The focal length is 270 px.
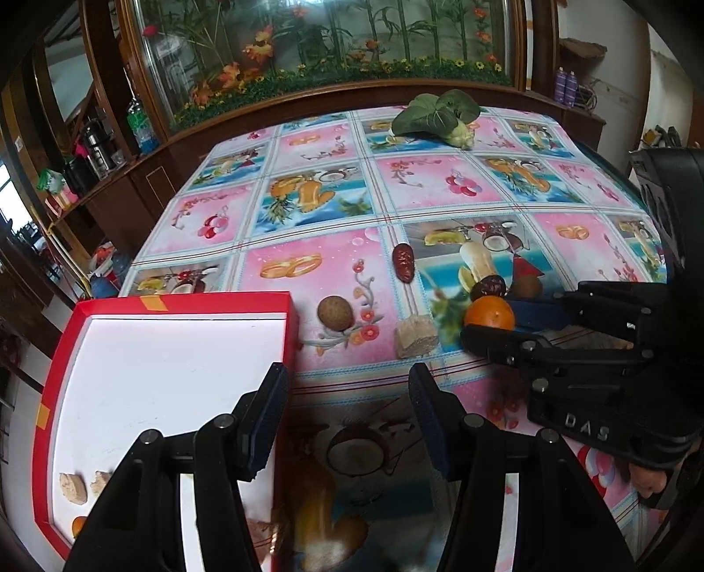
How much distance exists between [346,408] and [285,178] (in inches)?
11.71

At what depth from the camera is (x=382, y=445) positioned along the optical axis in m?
0.132

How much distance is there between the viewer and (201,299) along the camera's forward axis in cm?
17.6

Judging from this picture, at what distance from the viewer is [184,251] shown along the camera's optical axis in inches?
10.24

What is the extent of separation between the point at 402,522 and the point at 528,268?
0.207m

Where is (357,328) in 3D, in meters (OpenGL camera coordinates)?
(0.005, -0.021, -0.181)

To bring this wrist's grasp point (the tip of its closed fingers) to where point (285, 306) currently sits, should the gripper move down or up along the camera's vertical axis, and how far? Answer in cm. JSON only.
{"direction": "up", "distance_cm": 2.9}

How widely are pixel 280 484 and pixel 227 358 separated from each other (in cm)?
9.3

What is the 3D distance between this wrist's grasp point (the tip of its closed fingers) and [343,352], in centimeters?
4.1

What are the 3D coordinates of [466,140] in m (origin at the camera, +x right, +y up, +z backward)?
(0.169, 0.227, -0.317)

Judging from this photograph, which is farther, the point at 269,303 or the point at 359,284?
the point at 359,284

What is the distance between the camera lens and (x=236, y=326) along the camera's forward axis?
0.617 ft

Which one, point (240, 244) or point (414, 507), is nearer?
point (414, 507)

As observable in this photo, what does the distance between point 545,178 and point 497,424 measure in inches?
13.43

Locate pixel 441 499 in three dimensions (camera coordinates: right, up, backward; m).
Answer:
(0.049, -0.106, -0.108)

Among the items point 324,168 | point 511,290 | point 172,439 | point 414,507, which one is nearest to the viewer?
point 172,439

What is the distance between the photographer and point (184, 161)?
41.22 inches

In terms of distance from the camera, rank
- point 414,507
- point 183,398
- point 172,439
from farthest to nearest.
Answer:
point 183,398, point 414,507, point 172,439

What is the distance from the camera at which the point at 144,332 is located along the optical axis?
0.615ft

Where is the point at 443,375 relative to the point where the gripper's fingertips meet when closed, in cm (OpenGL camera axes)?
(5.7, -1.2, -2.2)

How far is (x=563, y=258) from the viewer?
0.632 feet

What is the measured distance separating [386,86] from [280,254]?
112.2 cm

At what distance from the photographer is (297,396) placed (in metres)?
0.156

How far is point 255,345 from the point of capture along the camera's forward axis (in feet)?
0.585

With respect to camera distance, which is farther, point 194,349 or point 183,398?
point 194,349

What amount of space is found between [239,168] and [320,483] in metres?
0.435

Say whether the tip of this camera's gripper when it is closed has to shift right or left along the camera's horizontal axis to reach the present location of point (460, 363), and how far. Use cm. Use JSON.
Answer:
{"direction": "right", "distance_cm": 6.9}
